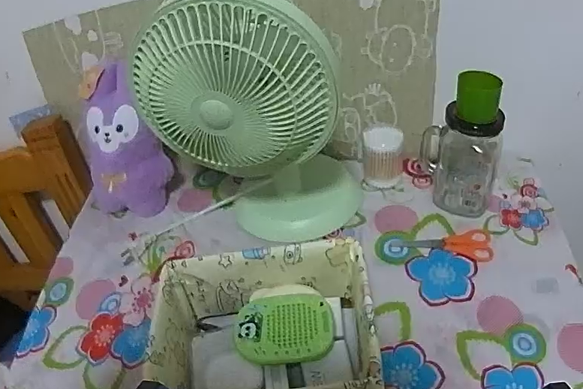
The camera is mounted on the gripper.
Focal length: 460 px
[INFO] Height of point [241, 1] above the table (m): 0.313
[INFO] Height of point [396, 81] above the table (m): 0.126
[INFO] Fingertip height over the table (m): 0.291
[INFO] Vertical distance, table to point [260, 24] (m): 0.290
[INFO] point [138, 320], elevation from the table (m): 0.000
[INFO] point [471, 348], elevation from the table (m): 0.000
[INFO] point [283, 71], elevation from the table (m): 0.249
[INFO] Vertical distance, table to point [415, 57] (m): 0.162
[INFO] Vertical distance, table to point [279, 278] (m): 0.067
